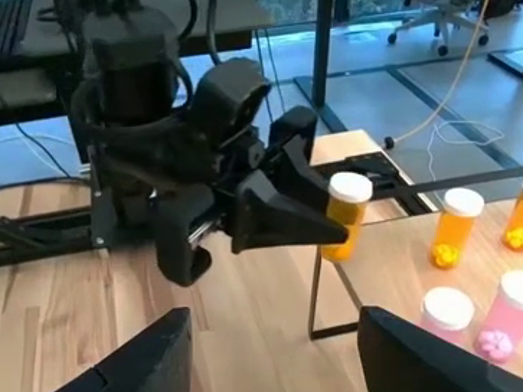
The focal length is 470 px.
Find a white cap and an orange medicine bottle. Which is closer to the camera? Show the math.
White cap: at (448, 307), depth ~ 26.2 cm
Orange medicine bottle: at (464, 202), depth ~ 33.2 cm
Comparison: 26.2 < 33.2
Closer: white cap
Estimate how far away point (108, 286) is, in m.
0.57
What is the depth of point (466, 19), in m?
3.23
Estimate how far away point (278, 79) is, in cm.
296.8
